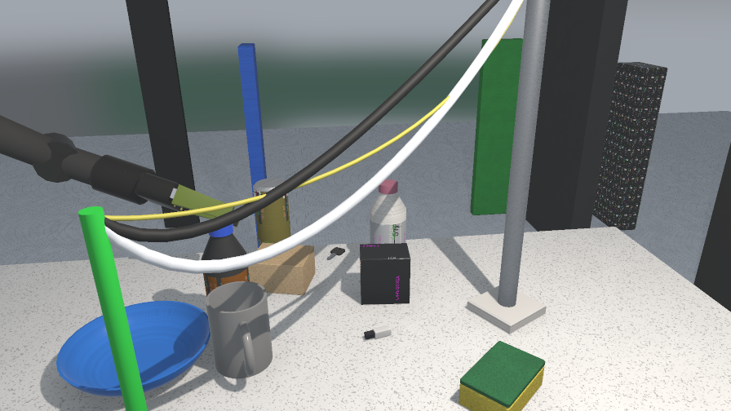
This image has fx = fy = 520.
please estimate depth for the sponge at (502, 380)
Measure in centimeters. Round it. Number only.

54

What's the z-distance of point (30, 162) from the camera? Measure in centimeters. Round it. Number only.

74

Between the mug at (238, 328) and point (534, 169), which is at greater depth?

point (534, 169)

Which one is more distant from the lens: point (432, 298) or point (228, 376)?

point (432, 298)

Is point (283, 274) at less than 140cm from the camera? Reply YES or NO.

YES

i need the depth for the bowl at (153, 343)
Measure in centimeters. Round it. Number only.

65

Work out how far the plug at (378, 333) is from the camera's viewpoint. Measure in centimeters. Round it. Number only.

66

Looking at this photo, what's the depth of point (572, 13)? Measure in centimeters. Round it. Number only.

234

